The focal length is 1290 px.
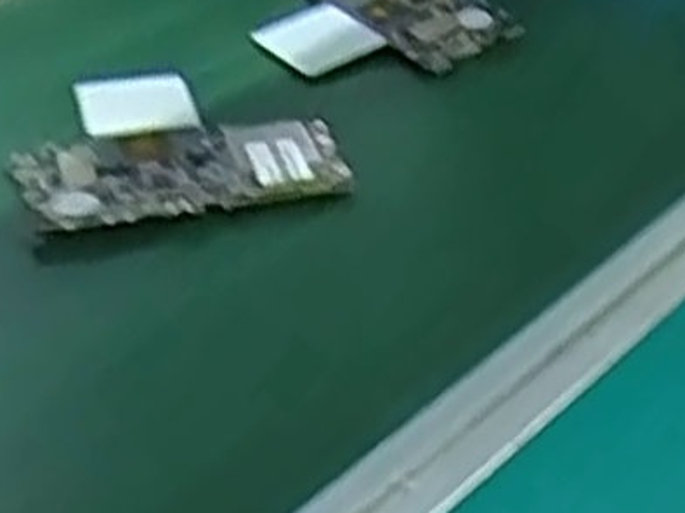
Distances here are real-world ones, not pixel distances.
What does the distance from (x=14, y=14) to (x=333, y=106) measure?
19.7 cm

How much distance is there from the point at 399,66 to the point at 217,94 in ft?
0.346

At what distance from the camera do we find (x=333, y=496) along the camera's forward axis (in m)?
0.535

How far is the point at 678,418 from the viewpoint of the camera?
0.627m

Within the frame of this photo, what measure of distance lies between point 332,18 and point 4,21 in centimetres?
18.1

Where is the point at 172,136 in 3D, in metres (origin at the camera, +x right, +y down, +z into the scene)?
(-0.084, -0.061, 0.698)

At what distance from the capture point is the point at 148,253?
2.116ft

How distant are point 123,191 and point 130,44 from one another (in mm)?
148

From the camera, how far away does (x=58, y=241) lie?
0.637m

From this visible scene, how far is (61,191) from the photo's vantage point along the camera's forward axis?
2.153 feet

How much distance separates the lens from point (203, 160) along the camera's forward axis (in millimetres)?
680

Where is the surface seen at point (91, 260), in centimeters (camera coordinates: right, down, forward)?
(-11.5, 0.3, 64.1)

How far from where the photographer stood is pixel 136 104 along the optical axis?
28.41 inches

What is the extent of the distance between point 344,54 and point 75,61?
0.147 meters

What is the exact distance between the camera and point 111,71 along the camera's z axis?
2.492 feet

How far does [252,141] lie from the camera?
2.269 ft

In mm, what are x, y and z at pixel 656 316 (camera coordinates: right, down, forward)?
(149, 28, 602)
